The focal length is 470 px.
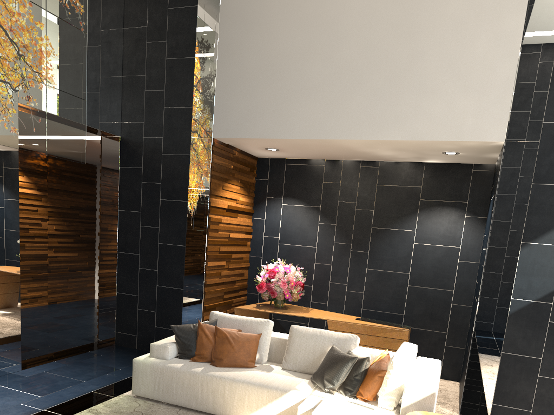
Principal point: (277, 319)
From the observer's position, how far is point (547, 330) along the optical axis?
460cm

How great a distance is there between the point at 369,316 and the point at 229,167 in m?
2.77

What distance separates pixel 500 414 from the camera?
4.86m

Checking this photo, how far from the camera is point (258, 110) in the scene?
17.6ft

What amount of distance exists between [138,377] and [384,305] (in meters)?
3.47

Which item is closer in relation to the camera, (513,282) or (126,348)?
(513,282)

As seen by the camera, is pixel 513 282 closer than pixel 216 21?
Yes

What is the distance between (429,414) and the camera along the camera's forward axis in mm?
3458

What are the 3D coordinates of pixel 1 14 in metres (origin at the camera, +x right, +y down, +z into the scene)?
(-2.04, -2.26, 3.45)

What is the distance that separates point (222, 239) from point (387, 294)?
236 centimetres

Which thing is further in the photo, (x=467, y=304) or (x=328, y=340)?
(x=467, y=304)

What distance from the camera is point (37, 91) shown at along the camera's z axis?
382 centimetres

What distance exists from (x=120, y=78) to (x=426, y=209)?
14.0 feet

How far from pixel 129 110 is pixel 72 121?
1.99m

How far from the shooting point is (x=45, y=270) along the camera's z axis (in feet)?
29.1

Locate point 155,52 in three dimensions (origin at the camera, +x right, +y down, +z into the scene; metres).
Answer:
(-1.50, -3.28, 5.74)

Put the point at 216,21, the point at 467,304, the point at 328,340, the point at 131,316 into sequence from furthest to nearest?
the point at 131,316
the point at 467,304
the point at 216,21
the point at 328,340

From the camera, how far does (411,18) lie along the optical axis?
4.65 metres

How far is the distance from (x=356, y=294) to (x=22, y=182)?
612cm

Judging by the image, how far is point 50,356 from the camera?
579cm

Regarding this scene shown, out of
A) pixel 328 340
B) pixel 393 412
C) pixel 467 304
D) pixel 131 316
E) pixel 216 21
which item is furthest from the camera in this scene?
pixel 131 316

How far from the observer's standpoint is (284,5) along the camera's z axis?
16.7 feet

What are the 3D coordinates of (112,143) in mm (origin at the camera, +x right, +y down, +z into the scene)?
(-2161, -2319, 6140)
